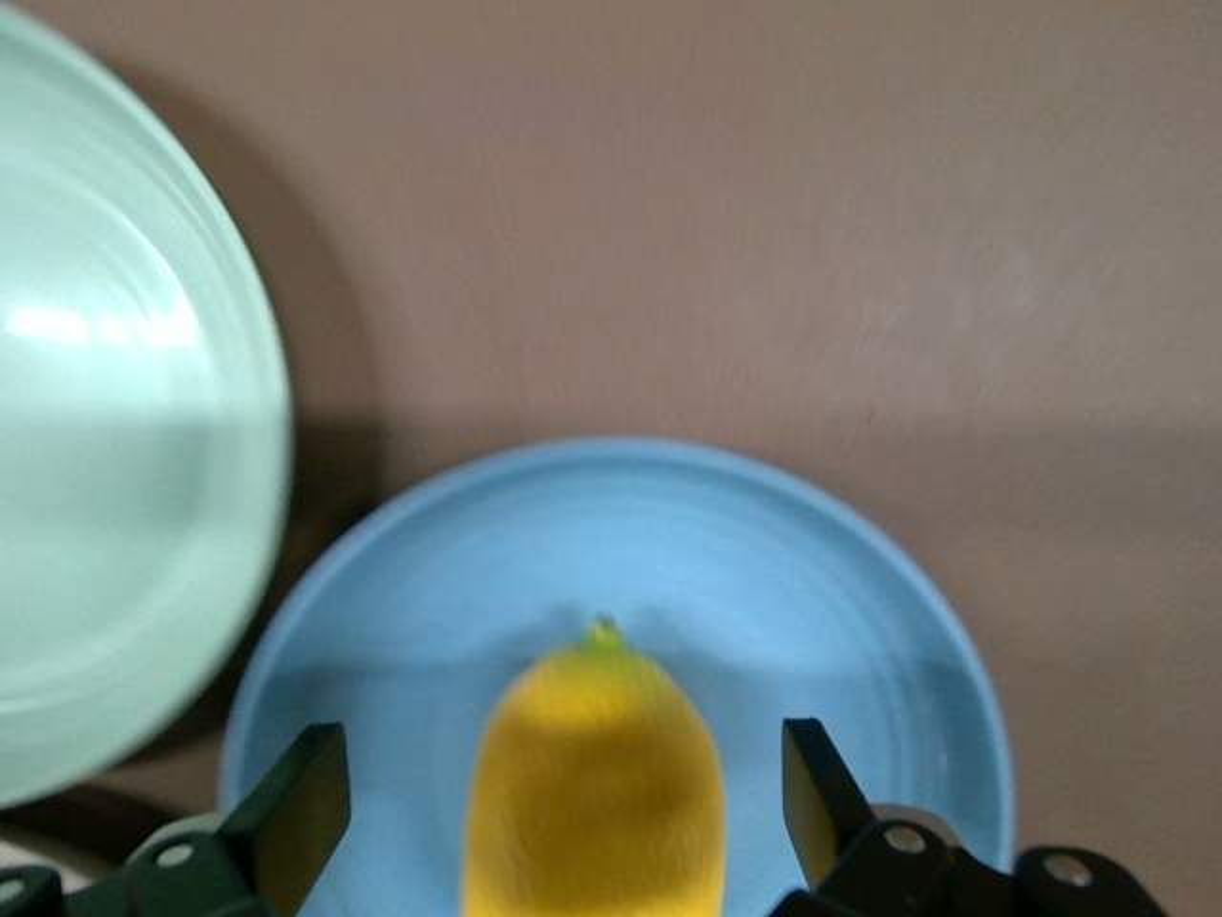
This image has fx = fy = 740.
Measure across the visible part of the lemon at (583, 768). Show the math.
Physical size ≈ 5.7 cm
Edges: (476, 768), (720, 768)
Size in pixels = 720 − 476 = 244 px
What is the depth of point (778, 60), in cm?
19.2
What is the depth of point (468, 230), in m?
0.20
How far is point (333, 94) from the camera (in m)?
0.19
